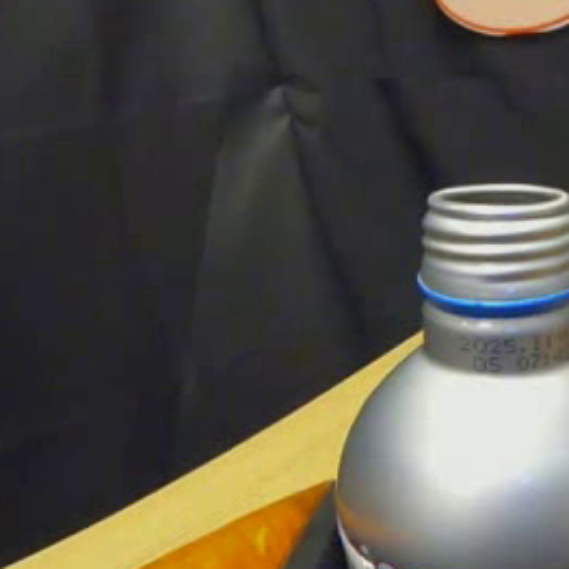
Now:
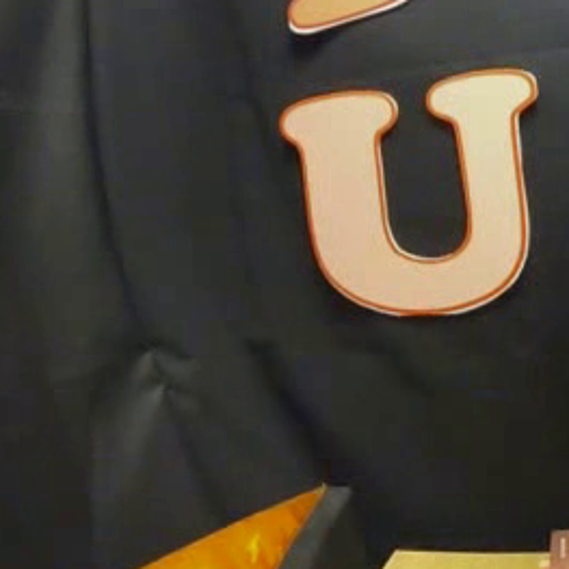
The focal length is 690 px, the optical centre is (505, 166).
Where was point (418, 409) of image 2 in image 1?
[515, 132]
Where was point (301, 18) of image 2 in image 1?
out of view
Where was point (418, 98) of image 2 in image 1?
out of view
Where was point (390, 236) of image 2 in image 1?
out of view
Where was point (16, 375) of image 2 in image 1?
[150, 96]
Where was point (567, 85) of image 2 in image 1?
out of view
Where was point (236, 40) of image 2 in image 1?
out of view
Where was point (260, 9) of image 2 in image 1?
out of view
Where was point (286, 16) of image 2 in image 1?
out of view
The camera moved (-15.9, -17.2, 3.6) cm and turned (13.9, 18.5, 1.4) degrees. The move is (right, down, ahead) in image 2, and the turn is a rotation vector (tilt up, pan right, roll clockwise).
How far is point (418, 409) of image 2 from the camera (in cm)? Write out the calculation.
Same point in image 1: (515, 132)
Lens distortion: too large to triangulate
Depth by eye ~ 78.5 cm
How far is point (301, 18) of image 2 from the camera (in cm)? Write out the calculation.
Same point in image 1: out of view, so can't triangulate
Depth by eye ~ 83.5 cm
